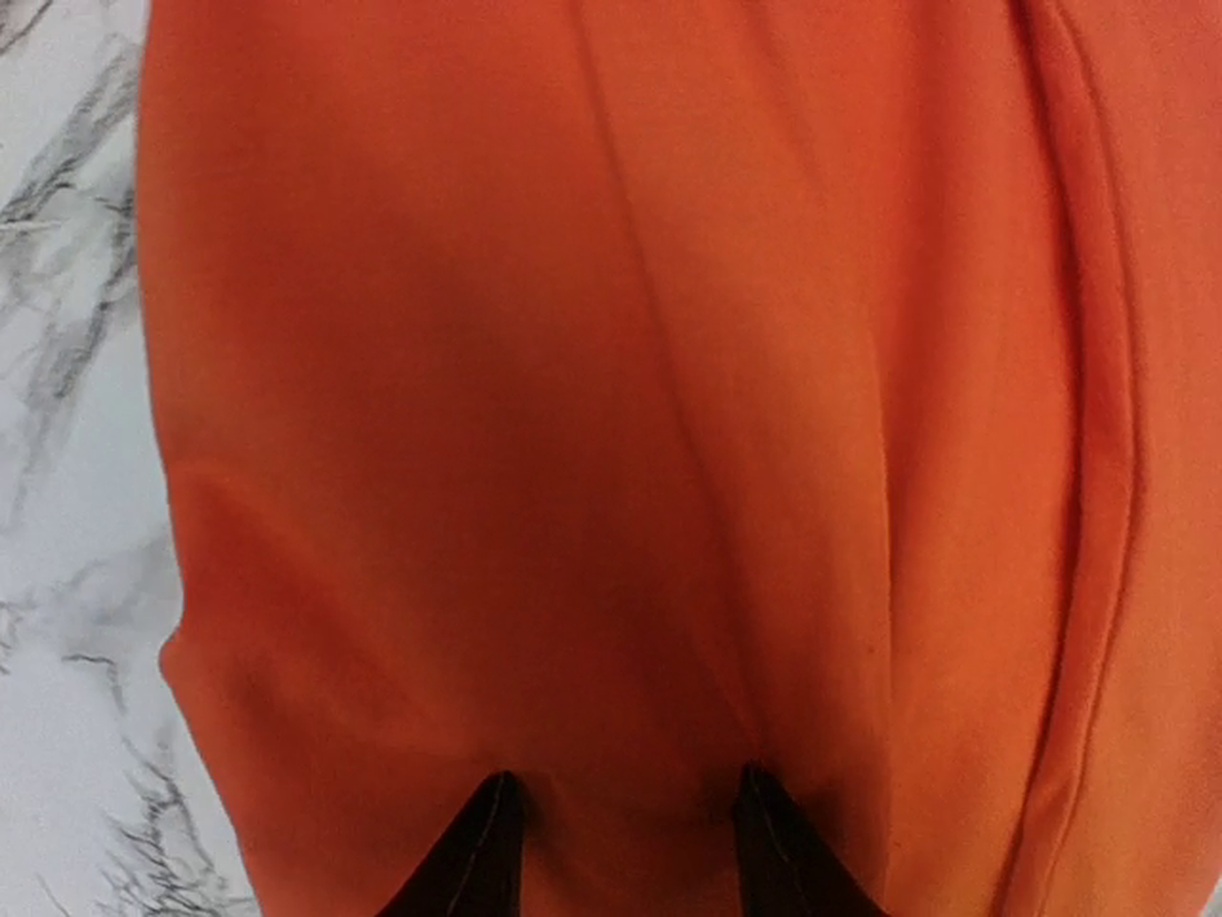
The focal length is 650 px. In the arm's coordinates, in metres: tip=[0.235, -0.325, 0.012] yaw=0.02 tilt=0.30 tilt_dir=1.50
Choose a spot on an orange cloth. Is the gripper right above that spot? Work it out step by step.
Orange cloth: pixel (676, 390)
Spot straight below the gripper: (629, 806)
Error right in the picture ~ 0.007 m
Error up in the picture ~ 0.064 m
Picture right, in the arm's axes = (cos(yaw), sin(yaw)) = (cos(0.02), sin(0.02)) = (1.000, 0.020)
Picture up, in the arm's axes = (-sin(yaw), cos(yaw)) = (-0.020, 1.000)
Move = error right * picture right + error up * picture up = 0.007 * (1.000, 0.020) + 0.064 * (-0.020, 1.000) = (0.006, 0.064) m
Goal = tip + move = (0.235, -0.325) + (0.006, 0.064) = (0.241, -0.261) m
Distance to move = sqrt(0.006**2 + 0.064**2) = 0.064 m
Lined up (within 0.02 m)? 0.064 >= 0.02, so no
